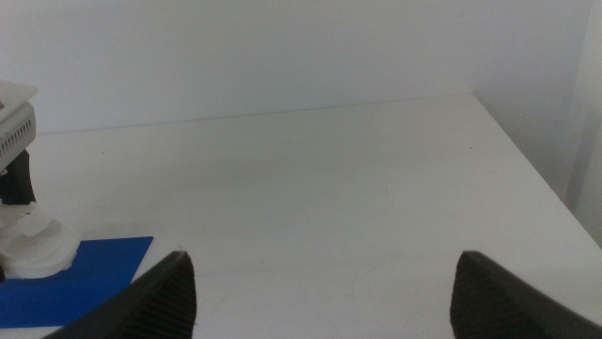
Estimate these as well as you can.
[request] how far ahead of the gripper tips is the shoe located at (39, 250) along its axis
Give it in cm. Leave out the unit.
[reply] 19.5
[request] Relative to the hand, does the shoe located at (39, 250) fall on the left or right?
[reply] left
